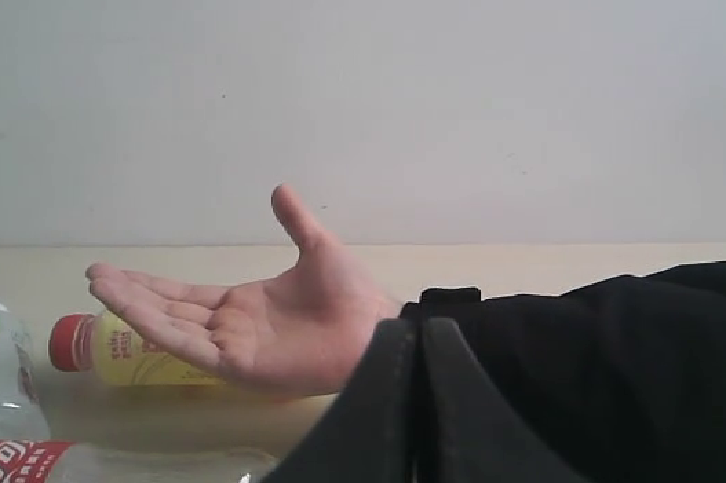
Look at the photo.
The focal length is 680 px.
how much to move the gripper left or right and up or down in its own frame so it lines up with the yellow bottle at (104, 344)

left by 20.9cm; down by 19.9cm

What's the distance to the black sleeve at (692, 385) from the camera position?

28.4cm

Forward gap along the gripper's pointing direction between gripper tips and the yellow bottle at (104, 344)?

30.5cm

